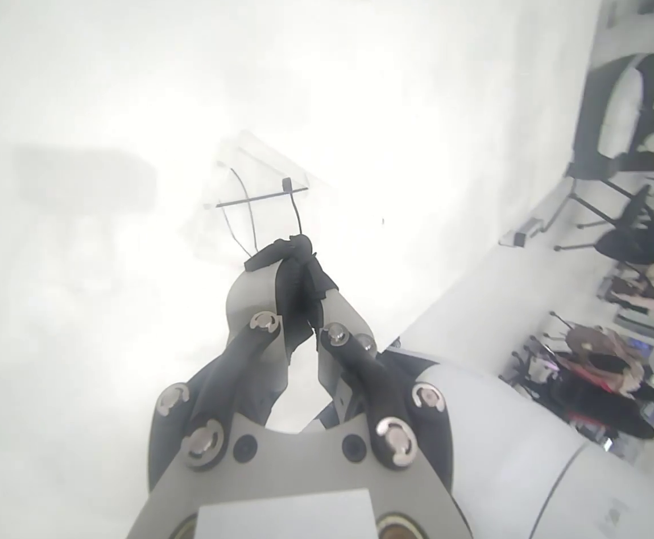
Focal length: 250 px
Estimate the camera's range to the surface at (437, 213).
38.1 cm.
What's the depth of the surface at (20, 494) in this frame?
18.6 cm.
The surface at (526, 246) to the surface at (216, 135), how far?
287.6 cm.
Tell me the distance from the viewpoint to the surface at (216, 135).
18.9 cm.
